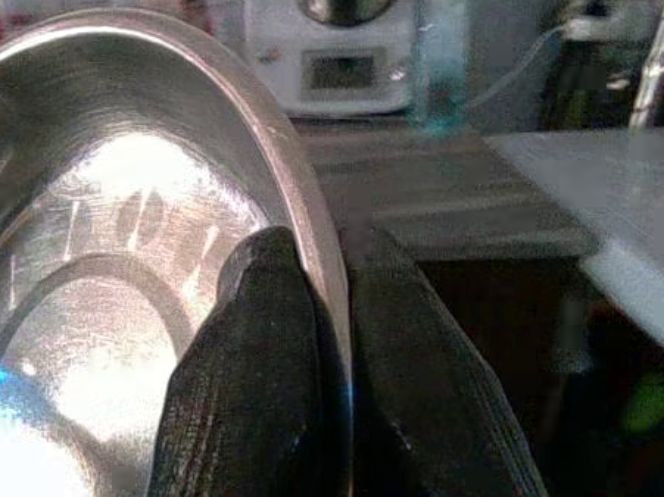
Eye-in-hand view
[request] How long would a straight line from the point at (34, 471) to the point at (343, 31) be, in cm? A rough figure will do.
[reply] 80 centimetres.
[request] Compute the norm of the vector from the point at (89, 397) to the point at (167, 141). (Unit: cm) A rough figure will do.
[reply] 7 centimetres.
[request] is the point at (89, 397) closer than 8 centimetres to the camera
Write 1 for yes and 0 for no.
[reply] 0
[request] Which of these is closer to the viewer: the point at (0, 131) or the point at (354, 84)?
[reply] The point at (0, 131).
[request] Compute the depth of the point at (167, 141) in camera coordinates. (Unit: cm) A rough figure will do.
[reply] 14 centimetres.
